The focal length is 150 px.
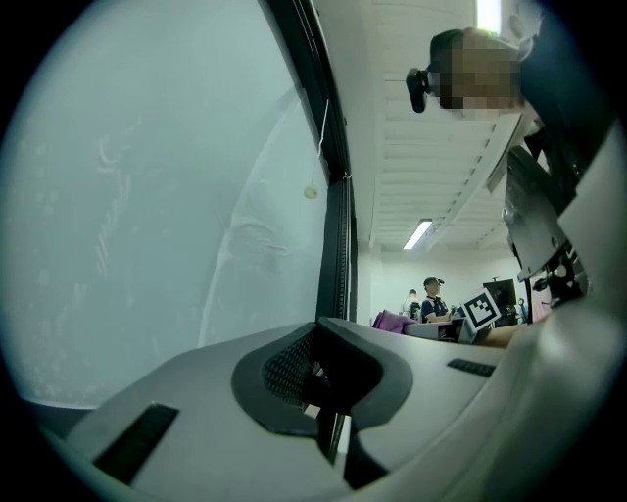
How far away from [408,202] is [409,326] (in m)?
2.50

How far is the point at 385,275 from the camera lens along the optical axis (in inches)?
115.04

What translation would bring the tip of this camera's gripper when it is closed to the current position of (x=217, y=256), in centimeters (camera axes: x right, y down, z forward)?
(-10.6, -4.7, 2.2)

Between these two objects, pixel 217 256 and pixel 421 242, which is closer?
pixel 217 256

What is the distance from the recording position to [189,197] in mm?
101

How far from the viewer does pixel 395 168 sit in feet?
5.42

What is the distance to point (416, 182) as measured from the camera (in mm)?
1780

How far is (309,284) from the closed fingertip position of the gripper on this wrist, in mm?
292

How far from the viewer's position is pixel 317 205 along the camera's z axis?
494mm

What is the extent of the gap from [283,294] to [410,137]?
2042 mm

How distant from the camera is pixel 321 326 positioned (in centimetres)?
9.7

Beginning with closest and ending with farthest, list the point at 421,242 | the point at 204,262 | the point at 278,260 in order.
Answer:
the point at 204,262 → the point at 278,260 → the point at 421,242

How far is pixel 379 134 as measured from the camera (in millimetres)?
1238

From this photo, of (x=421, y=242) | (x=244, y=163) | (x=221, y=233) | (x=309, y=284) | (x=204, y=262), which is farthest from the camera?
(x=421, y=242)

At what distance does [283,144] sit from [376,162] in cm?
172.0

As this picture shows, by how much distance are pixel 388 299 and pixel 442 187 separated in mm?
2210

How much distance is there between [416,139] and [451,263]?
3.01 m

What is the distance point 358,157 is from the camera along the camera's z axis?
1.51 meters

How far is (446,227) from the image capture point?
2.42 meters

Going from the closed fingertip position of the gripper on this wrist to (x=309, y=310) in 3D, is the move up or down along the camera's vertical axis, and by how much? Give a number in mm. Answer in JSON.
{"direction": "down", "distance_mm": 114}

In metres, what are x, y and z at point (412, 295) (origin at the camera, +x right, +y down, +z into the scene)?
(1.782, 0.823, 2.341)

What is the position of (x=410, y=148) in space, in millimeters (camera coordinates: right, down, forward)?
(1147, -1218, 1373)

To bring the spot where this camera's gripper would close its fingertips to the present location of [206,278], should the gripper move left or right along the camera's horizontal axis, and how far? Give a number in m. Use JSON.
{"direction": "left", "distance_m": 0.109}

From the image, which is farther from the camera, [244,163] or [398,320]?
[398,320]

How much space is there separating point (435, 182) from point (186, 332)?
2.68 meters

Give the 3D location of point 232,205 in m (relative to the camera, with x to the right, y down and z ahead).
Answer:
(-0.093, -0.051, 0.151)

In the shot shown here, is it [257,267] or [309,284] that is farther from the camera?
[309,284]
